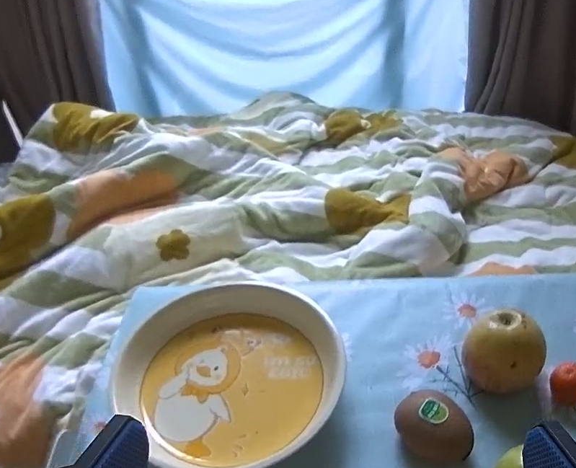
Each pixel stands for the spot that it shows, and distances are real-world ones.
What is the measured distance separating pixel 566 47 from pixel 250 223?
4.046 ft

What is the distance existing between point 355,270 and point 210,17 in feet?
3.892

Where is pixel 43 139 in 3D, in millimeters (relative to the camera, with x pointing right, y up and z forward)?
(-655, 268, 1045)

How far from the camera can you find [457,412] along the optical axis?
28.5 cm

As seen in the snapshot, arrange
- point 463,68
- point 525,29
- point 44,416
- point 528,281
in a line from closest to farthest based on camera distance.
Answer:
point 528,281, point 44,416, point 525,29, point 463,68

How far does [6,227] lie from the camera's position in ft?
2.645

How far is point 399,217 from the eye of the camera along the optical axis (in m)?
0.803

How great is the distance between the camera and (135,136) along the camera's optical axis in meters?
0.999

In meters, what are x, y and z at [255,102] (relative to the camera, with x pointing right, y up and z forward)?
(-0.109, 0.426, 1.390)

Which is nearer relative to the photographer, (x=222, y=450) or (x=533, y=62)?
(x=222, y=450)

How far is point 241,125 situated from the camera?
128.0 cm

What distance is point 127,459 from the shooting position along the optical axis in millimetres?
95

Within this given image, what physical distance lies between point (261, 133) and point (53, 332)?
707 mm

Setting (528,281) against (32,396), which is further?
(32,396)

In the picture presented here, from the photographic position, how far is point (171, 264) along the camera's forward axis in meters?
0.806

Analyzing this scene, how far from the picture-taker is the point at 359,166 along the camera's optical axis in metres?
1.062

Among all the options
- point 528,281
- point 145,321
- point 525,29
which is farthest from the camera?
point 525,29

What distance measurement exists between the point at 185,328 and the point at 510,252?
600 millimetres

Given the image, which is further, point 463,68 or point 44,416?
point 463,68

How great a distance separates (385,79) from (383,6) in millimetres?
276

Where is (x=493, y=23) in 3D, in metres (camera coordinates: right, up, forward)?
(0.644, 0.718, 1.236)

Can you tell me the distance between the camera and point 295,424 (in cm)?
32.1

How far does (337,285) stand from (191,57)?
4.354 ft
